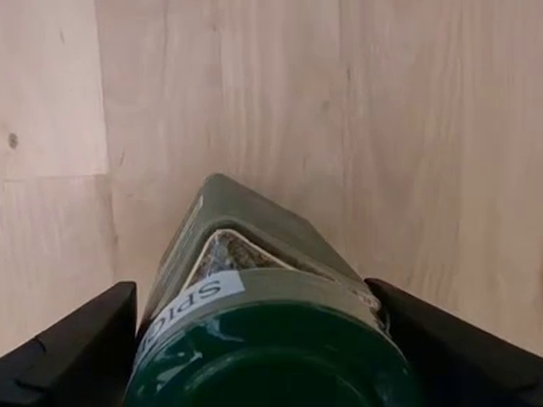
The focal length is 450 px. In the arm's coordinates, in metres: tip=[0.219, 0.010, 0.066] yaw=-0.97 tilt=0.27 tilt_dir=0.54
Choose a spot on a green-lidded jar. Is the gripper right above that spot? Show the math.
Green-lidded jar: pixel (272, 391)
Spot straight below the gripper: (247, 308)
Gap right in the image ~ -0.001 m
Gap up in the image ~ 0.000 m
Image right, in the arm's axes = (cos(yaw), sin(yaw)) = (cos(-0.97), sin(-0.97)) = (0.565, -0.825)
Image up, in the arm's axes = (-sin(yaw), cos(yaw)) = (0.825, 0.565)
Move = gap right * image right + gap up * image up = -0.001 * (0.565, -0.825) + 0.000 * (0.825, 0.565) = (-0.001, 0.001) m
Target = tip + move = (0.219, 0.010) + (-0.001, 0.001) = (0.218, 0.011) m
Length of the move = sqrt((-0.001)**2 + 0.001**2) = 0.001 m
Lined up (within 0.02 m)? 0.001 < 0.02, so yes
